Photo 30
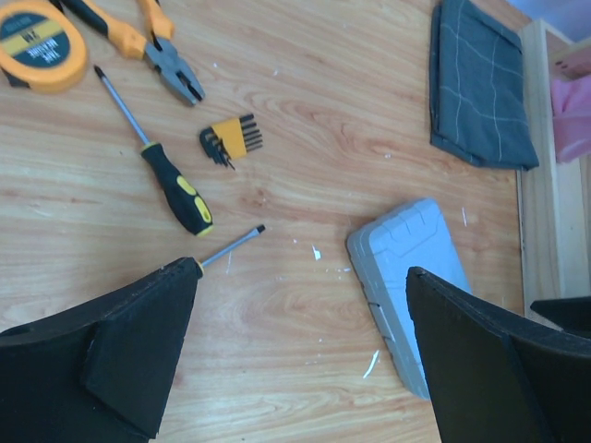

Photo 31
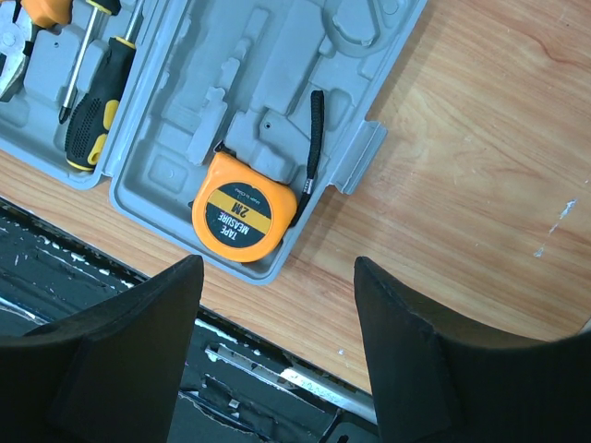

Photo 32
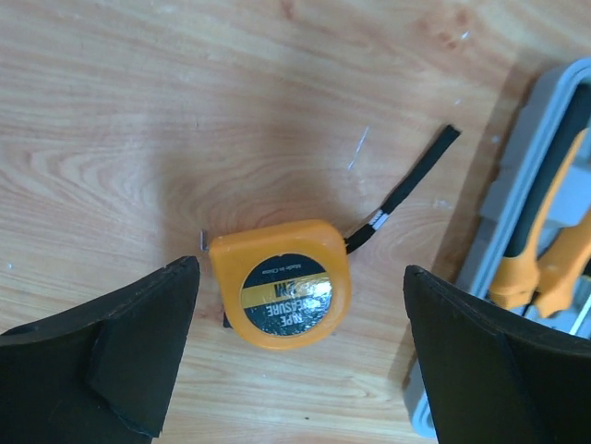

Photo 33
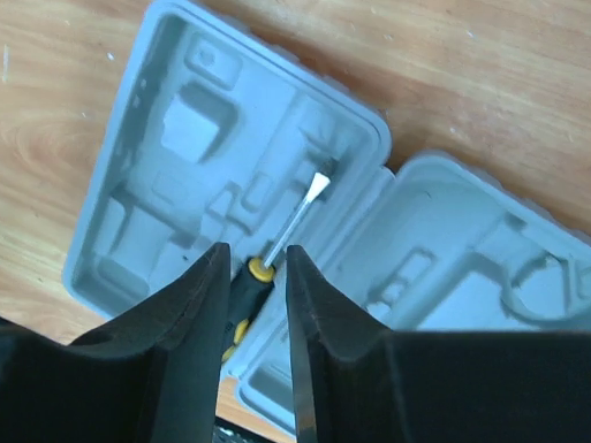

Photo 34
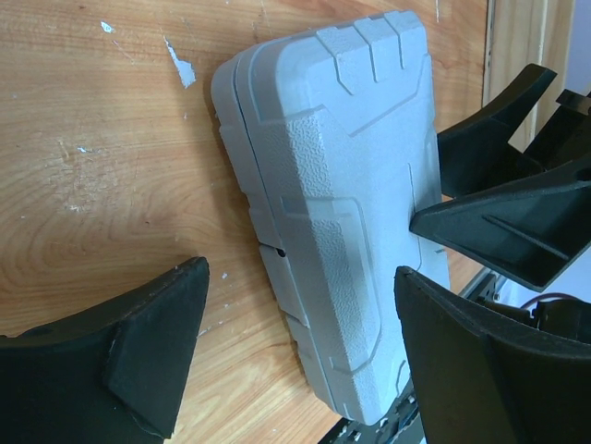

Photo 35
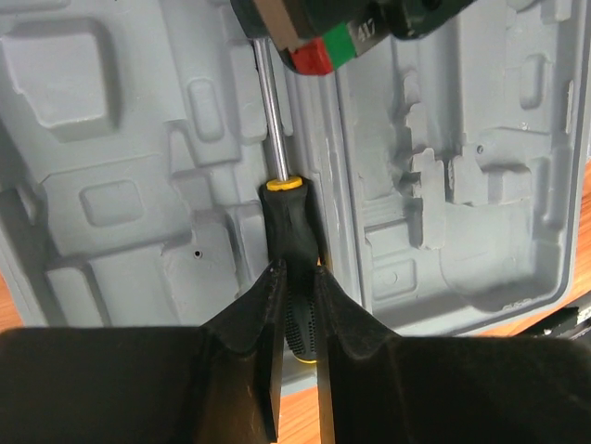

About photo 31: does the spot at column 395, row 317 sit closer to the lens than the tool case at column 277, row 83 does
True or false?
true
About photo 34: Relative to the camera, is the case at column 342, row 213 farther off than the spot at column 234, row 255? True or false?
false
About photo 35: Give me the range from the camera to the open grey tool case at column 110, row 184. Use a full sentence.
From the lens, the open grey tool case at column 110, row 184 is about 138 mm away.
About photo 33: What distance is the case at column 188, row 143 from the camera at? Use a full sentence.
The camera is separated from the case at column 188, row 143 by 216 mm.
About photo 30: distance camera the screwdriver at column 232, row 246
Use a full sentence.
The range from the camera to the screwdriver at column 232, row 246 is 323 mm.
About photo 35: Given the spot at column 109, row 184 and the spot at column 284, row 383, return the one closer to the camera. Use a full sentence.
Of the spot at column 109, row 184 and the spot at column 284, row 383, nearest the camera position is the spot at column 109, row 184.
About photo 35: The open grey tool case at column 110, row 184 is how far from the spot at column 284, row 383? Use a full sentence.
The estimated distance from the open grey tool case at column 110, row 184 to the spot at column 284, row 383 is 112 mm.
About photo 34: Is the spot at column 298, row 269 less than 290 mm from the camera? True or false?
true
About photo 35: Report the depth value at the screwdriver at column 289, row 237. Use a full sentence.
The camera sees the screwdriver at column 289, row 237 at a depth of 141 mm.
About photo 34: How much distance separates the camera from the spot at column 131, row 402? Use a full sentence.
The camera's distance to the spot at column 131, row 402 comes out to 86 mm.
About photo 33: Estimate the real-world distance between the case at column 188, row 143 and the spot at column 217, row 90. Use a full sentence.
The case at column 188, row 143 and the spot at column 217, row 90 are 29 mm apart.
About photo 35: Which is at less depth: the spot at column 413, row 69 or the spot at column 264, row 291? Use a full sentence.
Out of the spot at column 413, row 69 and the spot at column 264, row 291, closest to the camera is the spot at column 264, row 291.
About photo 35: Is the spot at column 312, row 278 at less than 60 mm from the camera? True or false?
false
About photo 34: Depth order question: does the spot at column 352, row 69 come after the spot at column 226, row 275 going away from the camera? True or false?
false
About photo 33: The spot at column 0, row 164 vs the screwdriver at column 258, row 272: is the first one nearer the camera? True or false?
false
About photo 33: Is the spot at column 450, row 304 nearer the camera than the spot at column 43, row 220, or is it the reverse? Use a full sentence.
Measured from the camera, the closer of the spot at column 450, row 304 and the spot at column 43, row 220 is the spot at column 450, row 304.
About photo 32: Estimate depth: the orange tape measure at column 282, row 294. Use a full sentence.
The distance from the camera to the orange tape measure at column 282, row 294 is 159 mm.
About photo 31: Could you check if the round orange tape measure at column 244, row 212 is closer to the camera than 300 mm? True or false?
true
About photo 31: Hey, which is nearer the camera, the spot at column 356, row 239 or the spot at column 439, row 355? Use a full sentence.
The nearer to the camera, of the spot at column 356, row 239 and the spot at column 439, row 355, is the spot at column 439, row 355.
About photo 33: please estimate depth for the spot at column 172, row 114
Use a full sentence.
The camera is separated from the spot at column 172, row 114 by 210 mm.
